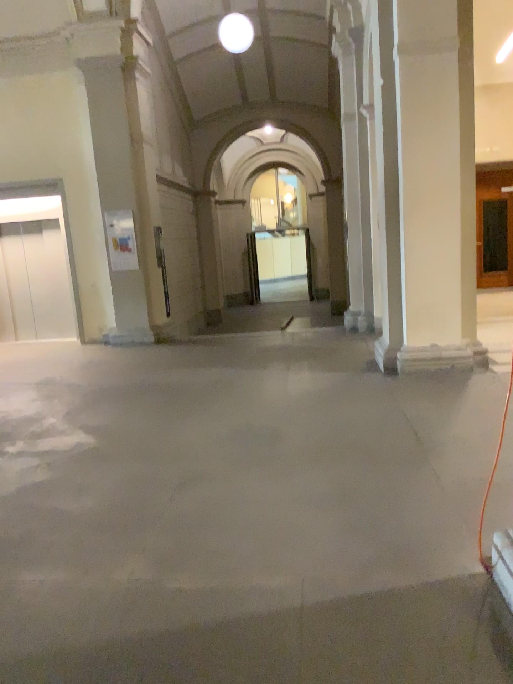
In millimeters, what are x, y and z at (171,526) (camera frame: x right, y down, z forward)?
(-451, 1025, 3031)

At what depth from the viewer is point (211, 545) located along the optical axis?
2.81 metres

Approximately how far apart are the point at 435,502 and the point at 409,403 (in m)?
1.81

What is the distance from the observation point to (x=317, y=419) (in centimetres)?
462

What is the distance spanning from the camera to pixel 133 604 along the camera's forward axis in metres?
2.40

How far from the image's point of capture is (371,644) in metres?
2.06

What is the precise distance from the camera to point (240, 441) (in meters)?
4.28

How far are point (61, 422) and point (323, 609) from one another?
3.36 m

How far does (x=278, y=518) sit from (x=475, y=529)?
1006mm

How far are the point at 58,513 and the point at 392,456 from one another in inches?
82.8

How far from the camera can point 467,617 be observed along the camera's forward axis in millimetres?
2154

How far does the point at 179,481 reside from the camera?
362 centimetres

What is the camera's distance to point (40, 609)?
2410mm

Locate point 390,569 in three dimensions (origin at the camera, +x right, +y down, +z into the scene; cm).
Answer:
(59, 104, 250)

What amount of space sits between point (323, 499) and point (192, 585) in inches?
38.8

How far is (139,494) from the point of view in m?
3.46

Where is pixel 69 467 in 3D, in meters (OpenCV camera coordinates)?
(-1.30, 0.93, 3.96)
